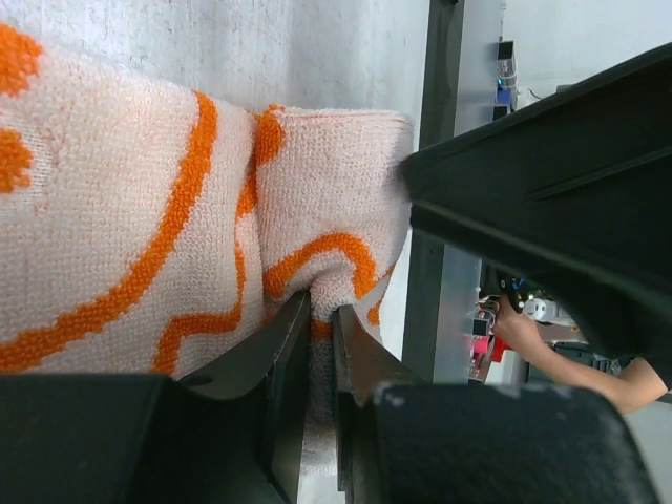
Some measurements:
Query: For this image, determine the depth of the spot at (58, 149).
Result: 3.0 in
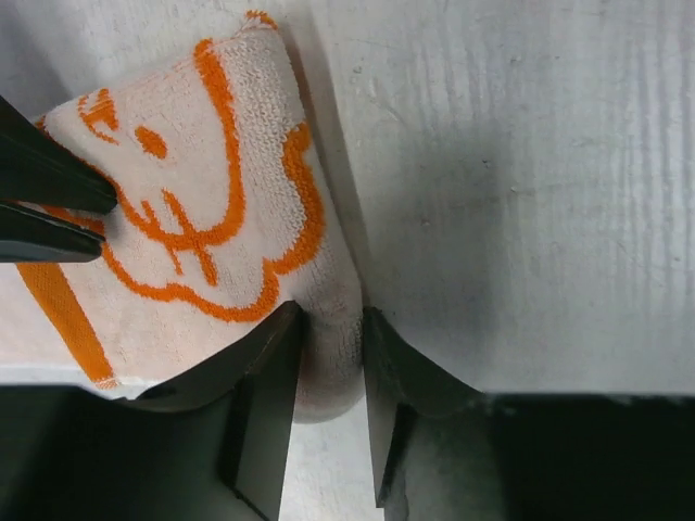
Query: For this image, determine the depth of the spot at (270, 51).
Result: 4.6 in
